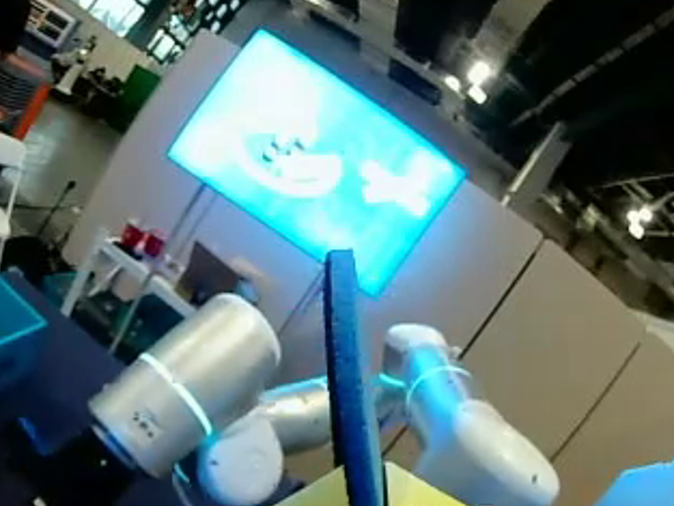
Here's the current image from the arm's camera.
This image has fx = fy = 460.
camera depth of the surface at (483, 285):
2.112 metres
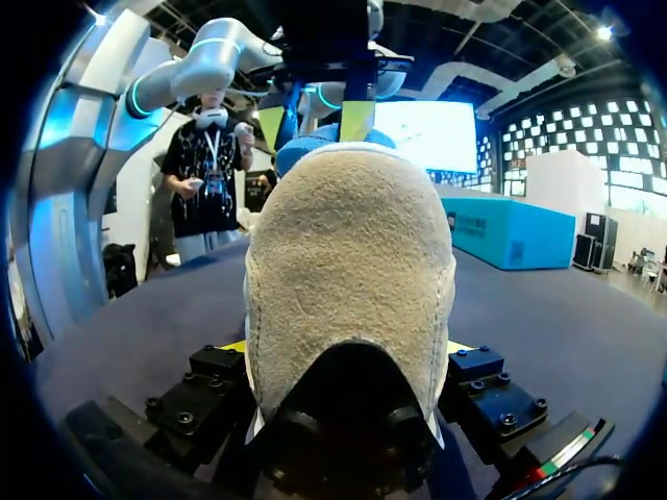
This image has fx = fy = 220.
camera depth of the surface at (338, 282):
0.062 metres
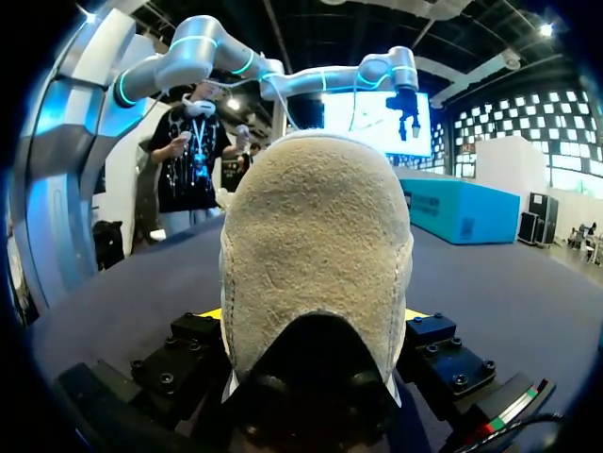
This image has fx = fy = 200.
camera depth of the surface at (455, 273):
0.234 metres
